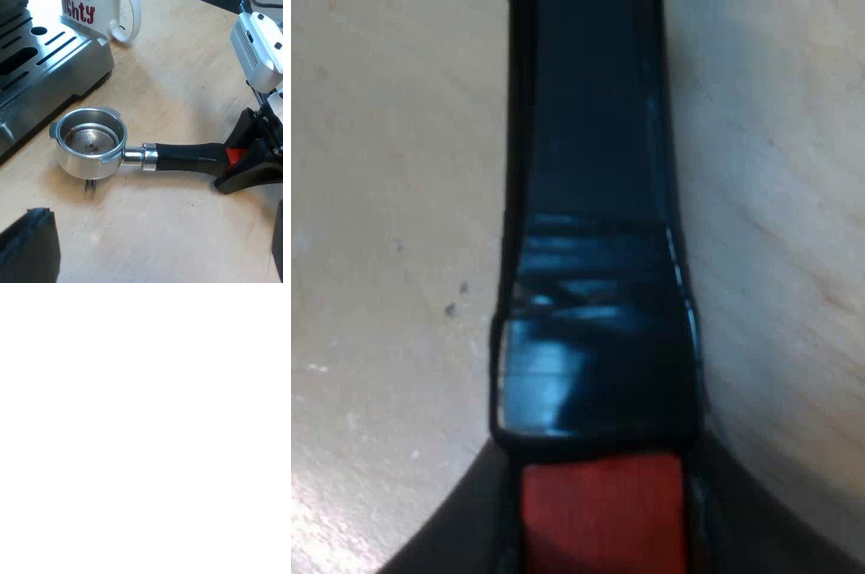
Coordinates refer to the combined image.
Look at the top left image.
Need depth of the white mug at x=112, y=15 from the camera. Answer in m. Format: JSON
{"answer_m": 0.498}
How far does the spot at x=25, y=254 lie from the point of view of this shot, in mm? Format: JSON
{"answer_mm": 94}
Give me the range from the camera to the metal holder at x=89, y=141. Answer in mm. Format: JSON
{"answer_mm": 336}
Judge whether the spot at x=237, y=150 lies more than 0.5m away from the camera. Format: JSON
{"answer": false}
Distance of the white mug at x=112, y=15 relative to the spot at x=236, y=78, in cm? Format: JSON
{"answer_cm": 19.1}
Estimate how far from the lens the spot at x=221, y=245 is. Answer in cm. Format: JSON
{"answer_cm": 32.9}
